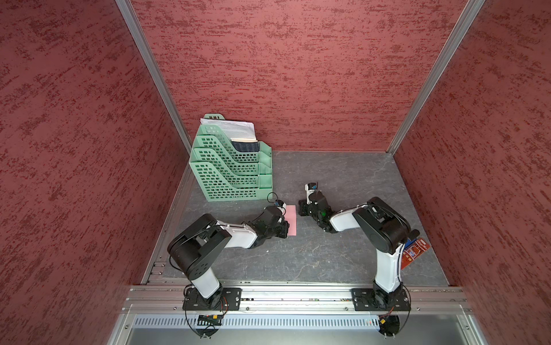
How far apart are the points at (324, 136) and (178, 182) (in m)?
0.852
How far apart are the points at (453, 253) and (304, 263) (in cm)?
59.2
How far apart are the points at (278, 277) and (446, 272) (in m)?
0.691
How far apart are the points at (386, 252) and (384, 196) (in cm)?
57.9
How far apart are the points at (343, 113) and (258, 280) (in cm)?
86.7
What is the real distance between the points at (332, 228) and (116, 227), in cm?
74.5
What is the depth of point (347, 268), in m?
0.829
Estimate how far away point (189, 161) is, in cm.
81.5
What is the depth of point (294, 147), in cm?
126.0
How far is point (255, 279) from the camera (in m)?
0.799
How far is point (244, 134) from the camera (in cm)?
100.2
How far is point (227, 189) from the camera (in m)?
0.950
